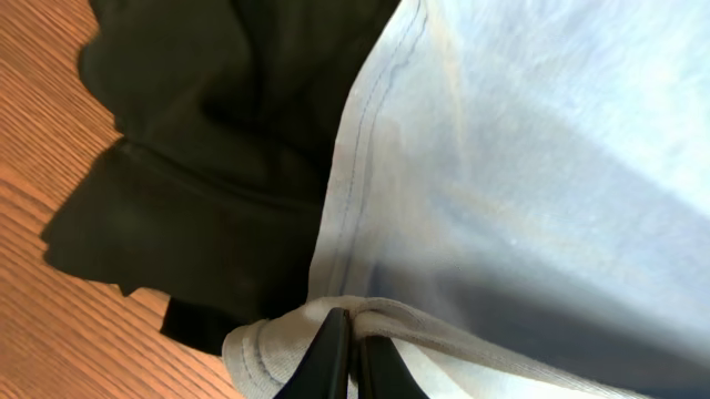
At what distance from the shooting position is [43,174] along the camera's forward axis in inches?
8.46

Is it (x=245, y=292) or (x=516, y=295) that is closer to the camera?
(x=245, y=292)

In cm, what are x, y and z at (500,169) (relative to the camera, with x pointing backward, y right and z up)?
(-18.3, 7.3, 1.6)

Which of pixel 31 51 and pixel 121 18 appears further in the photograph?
pixel 31 51

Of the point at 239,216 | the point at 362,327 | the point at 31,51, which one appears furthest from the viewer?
the point at 31,51

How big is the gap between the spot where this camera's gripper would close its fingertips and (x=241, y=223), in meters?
0.078

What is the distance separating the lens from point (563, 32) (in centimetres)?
17.5

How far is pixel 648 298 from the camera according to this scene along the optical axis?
0.602 feet

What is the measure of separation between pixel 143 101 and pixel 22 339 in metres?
0.193

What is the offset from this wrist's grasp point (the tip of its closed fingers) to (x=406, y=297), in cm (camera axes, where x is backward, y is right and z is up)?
(-8.4, 2.6, -1.5)

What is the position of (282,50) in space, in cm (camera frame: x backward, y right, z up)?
(-15.9, -3.3, 6.6)

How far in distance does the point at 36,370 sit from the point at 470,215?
0.937 feet

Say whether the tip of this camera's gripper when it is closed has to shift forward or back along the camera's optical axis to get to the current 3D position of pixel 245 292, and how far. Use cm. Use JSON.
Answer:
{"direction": "forward", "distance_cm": 5.9}

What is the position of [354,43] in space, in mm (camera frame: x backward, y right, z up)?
(-165, -1, 72)

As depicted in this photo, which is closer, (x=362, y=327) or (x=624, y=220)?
(x=362, y=327)

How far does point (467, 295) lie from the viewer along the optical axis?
186mm

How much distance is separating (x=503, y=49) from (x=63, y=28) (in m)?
0.243

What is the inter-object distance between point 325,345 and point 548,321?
161 millimetres

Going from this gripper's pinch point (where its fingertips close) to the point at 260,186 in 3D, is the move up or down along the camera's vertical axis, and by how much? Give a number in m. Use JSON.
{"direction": "up", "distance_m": 0.039}

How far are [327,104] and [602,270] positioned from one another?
6.43 inches

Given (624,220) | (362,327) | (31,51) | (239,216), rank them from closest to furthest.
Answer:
(362,327), (239,216), (624,220), (31,51)

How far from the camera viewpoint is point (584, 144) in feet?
0.589

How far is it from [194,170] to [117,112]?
0.150 feet

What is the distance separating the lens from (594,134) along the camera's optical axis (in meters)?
0.179

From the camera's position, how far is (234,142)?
15.1 centimetres

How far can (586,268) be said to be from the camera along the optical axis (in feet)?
0.607

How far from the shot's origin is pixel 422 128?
6.95 inches
